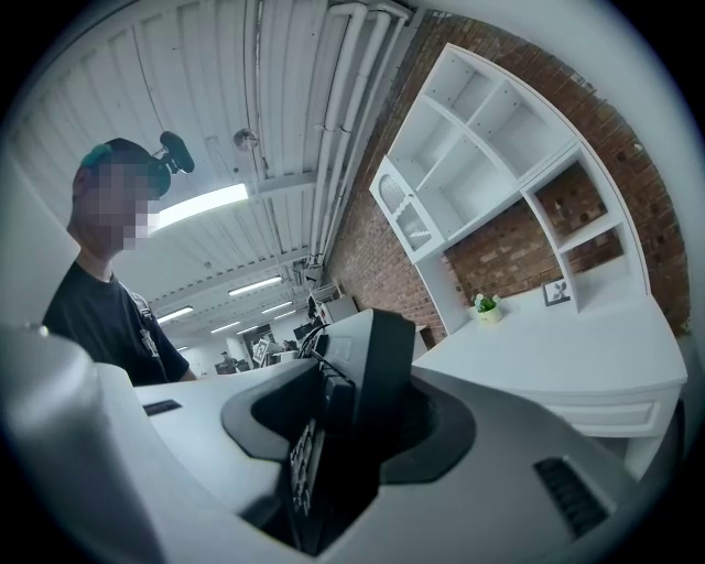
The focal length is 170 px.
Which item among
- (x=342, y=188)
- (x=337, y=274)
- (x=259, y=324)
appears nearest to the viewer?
(x=342, y=188)

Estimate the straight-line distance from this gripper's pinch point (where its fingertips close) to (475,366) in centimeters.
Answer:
69.2

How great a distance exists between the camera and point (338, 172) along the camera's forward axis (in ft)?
5.55

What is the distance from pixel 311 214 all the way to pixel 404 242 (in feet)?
7.67

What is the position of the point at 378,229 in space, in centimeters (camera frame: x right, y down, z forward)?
(31.6, -57.7, 184.3)

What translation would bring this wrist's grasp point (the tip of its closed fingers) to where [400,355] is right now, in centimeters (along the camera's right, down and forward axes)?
(2.9, -2.0, -3.9)

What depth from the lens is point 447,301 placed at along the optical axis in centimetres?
100.0

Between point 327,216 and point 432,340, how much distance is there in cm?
219.1

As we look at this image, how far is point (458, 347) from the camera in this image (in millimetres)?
726

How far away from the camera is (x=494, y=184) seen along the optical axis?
613 mm

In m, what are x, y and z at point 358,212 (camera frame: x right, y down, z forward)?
(0.104, -0.905, 2.115)

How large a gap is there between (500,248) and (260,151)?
2313 millimetres

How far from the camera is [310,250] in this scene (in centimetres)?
345.5

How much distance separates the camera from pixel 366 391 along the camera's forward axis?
2.36 inches

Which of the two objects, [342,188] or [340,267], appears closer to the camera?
[342,188]

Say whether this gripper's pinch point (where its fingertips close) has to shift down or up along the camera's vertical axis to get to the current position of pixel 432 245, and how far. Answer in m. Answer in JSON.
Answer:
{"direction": "up", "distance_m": 0.244}

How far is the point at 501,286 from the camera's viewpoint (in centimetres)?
80.3

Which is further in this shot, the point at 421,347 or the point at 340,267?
the point at 340,267

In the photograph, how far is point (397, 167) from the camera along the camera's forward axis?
865mm

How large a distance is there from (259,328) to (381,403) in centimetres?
508.1

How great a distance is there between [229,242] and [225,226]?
1.530ft

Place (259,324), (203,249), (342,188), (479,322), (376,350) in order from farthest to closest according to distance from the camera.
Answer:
(259,324) > (203,249) > (342,188) > (479,322) > (376,350)

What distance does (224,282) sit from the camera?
10.739 feet

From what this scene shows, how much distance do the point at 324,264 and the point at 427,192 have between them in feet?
12.42

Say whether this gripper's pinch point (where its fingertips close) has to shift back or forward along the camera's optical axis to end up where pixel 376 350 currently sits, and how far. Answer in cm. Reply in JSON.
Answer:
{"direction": "back", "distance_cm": 4.1}

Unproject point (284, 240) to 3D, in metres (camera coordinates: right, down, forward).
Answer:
(-1.394, -0.833, 3.331)

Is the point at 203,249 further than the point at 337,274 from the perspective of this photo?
No
